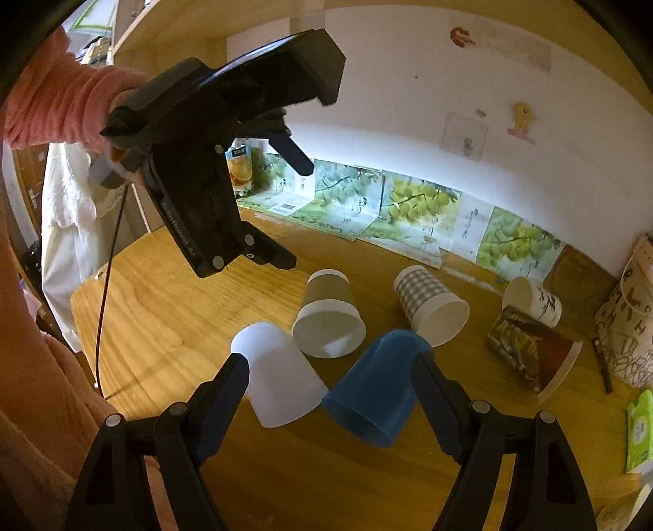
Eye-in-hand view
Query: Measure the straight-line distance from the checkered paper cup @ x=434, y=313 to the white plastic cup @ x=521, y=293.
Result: About 16.0 cm.
